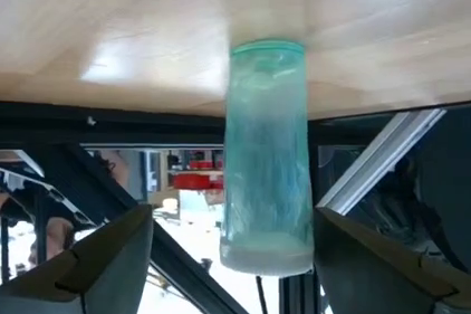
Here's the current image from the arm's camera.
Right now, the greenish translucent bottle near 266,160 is 0.022 m from the gripper tips.
